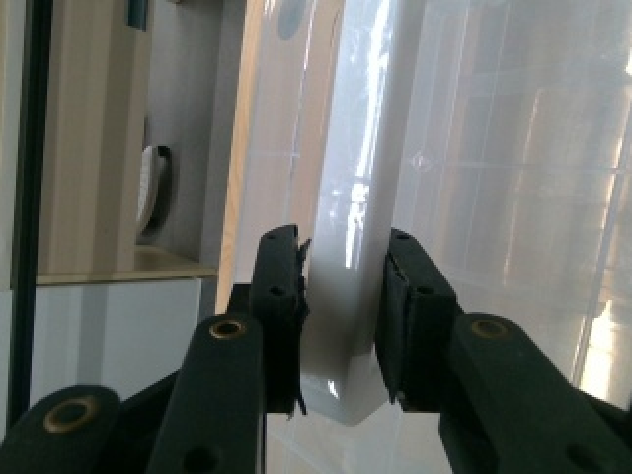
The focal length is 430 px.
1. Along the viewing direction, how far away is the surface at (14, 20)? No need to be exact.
109 centimeters
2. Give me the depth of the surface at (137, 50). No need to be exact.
134 centimeters
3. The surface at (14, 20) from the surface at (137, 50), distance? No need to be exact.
34 centimeters
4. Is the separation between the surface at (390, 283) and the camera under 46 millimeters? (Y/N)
N
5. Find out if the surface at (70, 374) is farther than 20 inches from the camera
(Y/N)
Y
